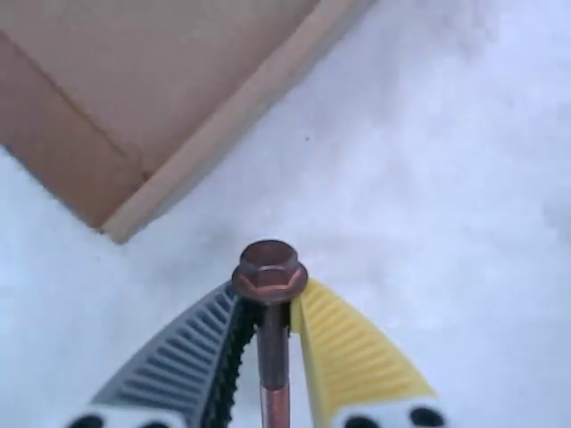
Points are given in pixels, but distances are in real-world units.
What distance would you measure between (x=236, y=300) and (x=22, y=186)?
0.364 ft

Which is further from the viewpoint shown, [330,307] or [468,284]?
[468,284]

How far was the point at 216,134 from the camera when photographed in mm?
119

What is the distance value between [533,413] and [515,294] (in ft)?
0.167

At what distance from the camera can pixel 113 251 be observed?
164mm

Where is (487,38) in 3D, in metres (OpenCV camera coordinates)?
(0.065, -0.056, 0.129)

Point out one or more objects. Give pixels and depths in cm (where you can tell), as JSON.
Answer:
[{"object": "cardboard box", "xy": [242, 99]}, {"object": "copper bolt", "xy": [269, 268], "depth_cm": 11.2}]

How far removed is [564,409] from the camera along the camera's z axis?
155mm

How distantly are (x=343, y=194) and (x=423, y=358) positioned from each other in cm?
7.1

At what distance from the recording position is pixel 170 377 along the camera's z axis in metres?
0.087

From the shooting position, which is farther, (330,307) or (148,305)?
(148,305)

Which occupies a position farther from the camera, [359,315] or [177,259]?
[177,259]

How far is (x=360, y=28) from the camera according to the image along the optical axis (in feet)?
0.438

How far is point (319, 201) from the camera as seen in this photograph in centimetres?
15.2

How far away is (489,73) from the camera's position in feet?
0.434

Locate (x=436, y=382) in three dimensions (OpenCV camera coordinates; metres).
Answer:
(0.059, 0.065, 0.158)

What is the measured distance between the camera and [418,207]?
0.478ft

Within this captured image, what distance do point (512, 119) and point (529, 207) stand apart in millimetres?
31
